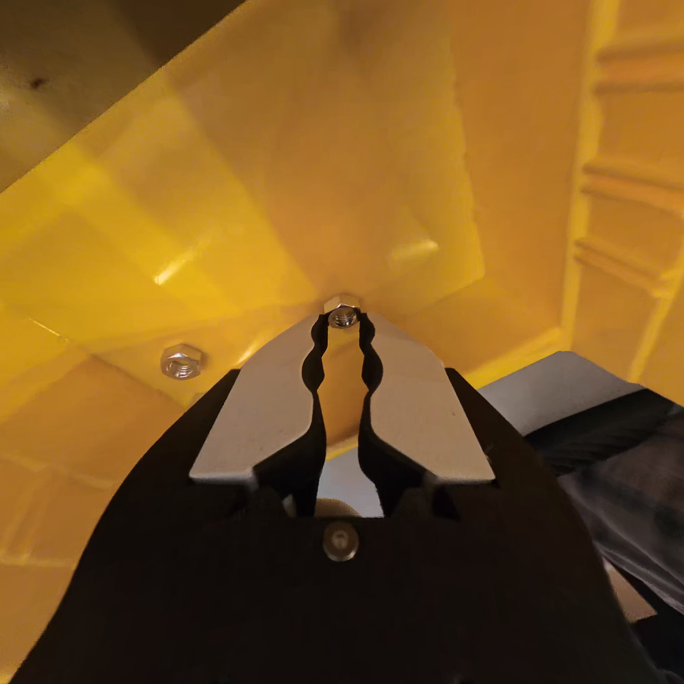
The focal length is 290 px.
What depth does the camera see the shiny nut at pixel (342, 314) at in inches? 5.2 inches.
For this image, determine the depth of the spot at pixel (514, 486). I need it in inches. 2.4 inches.
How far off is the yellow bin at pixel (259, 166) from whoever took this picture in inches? 3.7 inches.
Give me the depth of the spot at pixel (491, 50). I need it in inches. 3.0 inches.
